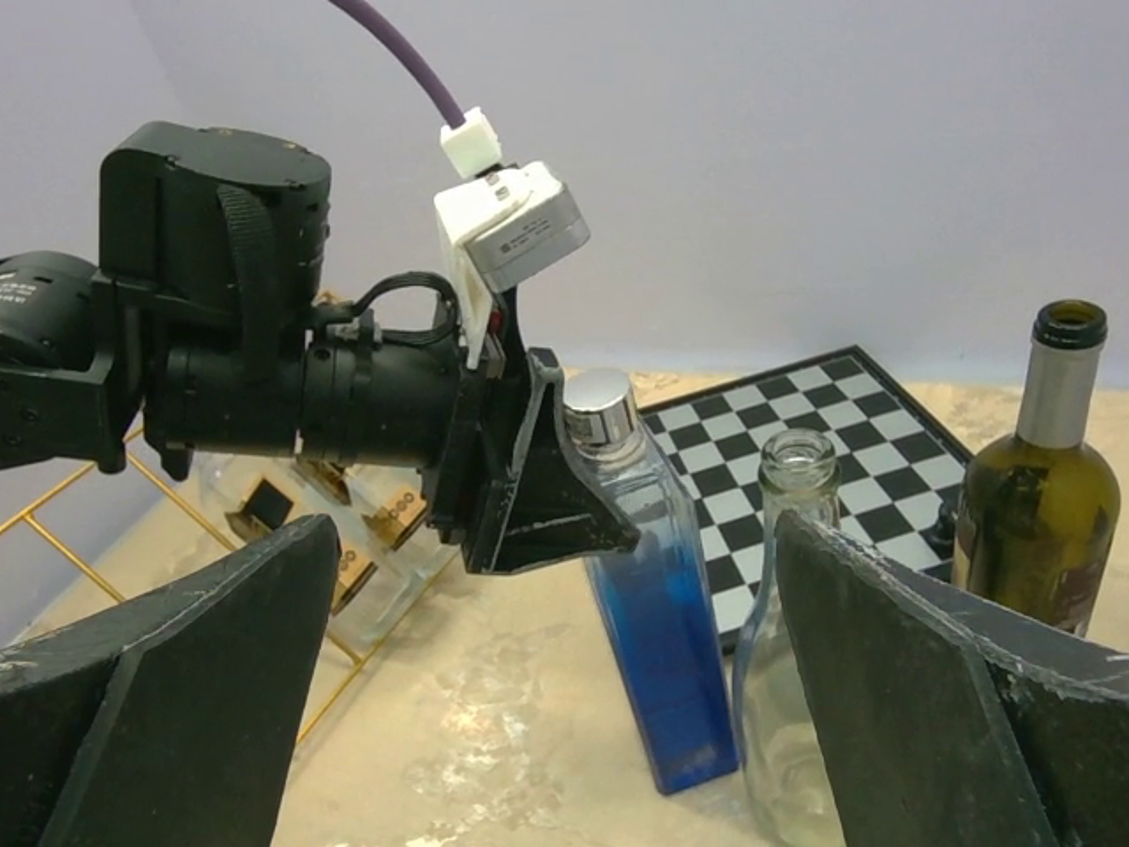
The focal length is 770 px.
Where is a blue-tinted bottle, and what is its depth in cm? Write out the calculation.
Pixel: (650, 583)
Edge pixels: (592, 590), (703, 567)
Apparent size = √((703 − 592)² + (590 − 567)²) = 113 px
Actual size ≈ 5.8 cm
Distance = focal length × actual size / apparent size = 770 × 5.8 / 113 = 39.5 cm
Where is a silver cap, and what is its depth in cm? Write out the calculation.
Pixel: (602, 419)
Edge pixels: (590, 370), (608, 444)
Apparent size = √((608 − 590)² + (444 − 370)²) = 76 px
Actual size ≈ 3.6 cm
Distance = focal length × actual size / apparent size = 770 × 3.6 / 76 = 36.5 cm
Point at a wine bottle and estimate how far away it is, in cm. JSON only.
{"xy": [1039, 494], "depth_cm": 38.2}
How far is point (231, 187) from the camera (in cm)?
23.6
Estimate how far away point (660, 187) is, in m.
0.796
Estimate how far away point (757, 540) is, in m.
0.639
